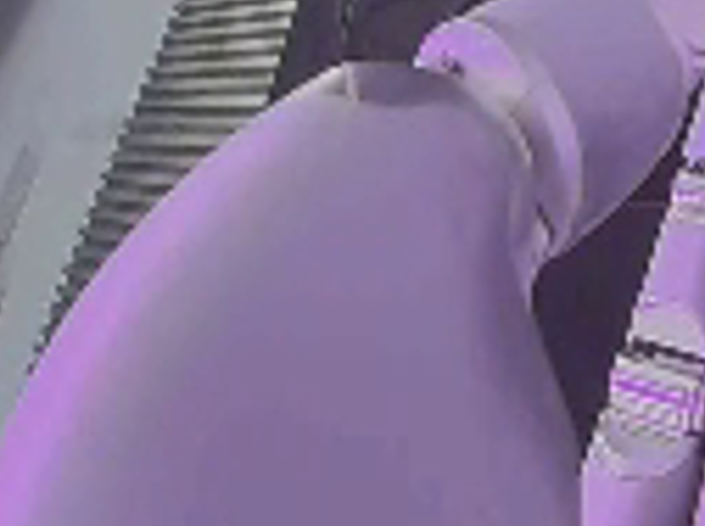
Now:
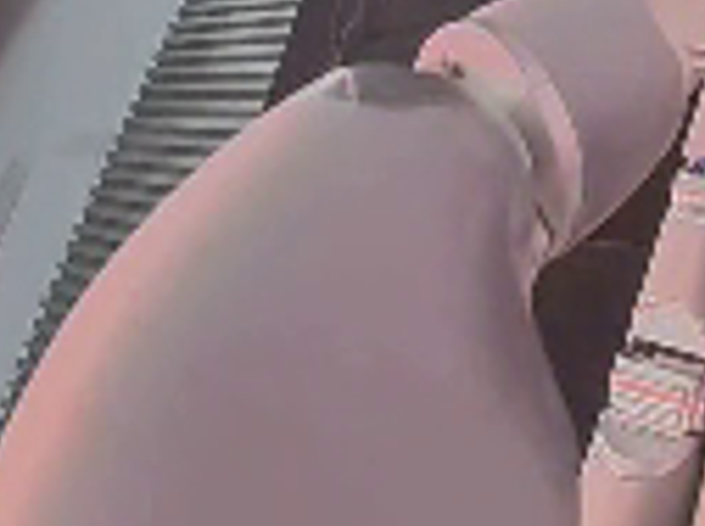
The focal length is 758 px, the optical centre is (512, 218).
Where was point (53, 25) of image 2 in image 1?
[59, 11]
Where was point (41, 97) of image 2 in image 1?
[51, 84]
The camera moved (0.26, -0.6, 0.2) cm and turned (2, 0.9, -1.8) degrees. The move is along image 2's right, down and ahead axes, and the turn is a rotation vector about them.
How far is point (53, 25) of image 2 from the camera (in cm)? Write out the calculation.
Same point in image 1: (59, 11)
Lens distortion: too large to triangulate
Depth ≈ 162.3 cm
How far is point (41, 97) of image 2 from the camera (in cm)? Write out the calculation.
Same point in image 1: (51, 84)
Lens distortion: too large to triangulate
Depth ≈ 150.6 cm
